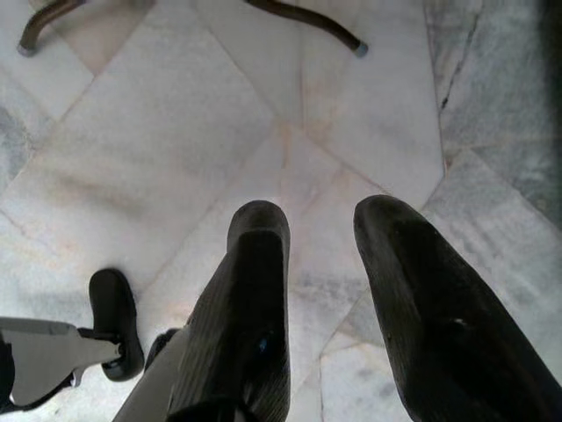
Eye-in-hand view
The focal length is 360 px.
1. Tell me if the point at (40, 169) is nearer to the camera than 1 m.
yes
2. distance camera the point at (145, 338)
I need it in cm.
about 61.7 cm
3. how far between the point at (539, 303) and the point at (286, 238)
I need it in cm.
about 75.8 cm
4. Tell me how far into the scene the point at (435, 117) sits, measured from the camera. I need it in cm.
about 65.5 cm
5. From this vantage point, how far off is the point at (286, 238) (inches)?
about 3.9 in
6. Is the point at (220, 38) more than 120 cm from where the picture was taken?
no
